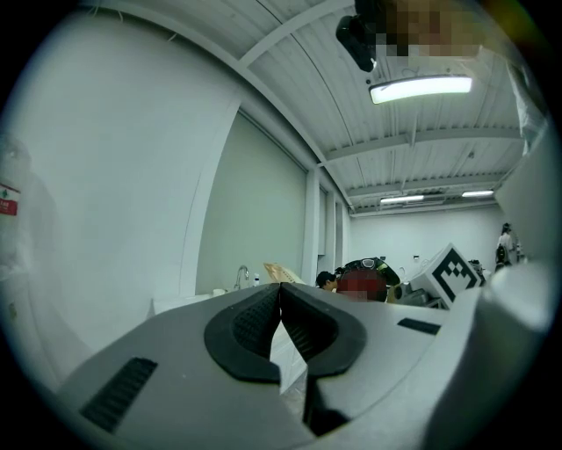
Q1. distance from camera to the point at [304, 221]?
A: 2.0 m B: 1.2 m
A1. A

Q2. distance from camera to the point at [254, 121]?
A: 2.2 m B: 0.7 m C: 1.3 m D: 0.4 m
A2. C

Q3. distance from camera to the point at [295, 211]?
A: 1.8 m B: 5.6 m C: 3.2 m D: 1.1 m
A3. A

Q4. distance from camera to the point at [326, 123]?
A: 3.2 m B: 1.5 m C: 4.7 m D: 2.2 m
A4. B

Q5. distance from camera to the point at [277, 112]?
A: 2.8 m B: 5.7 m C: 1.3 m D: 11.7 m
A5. C

